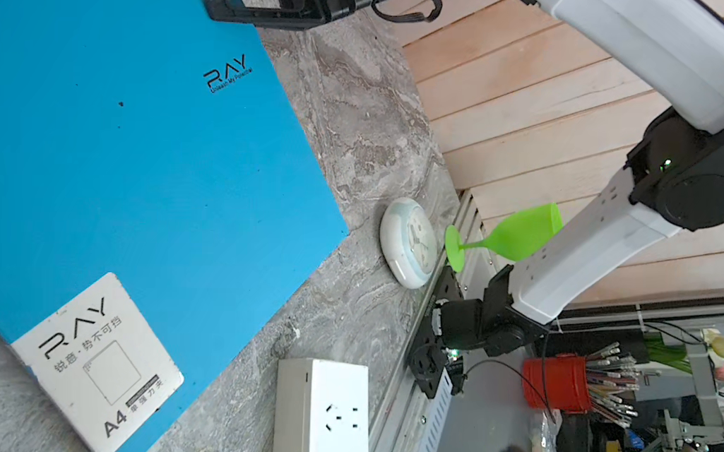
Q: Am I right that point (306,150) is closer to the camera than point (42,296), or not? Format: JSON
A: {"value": false}
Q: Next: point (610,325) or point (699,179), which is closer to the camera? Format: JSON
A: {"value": "point (699,179)"}
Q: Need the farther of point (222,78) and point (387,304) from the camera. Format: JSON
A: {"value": "point (387,304)"}
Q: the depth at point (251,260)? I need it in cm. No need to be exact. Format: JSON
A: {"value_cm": 35}
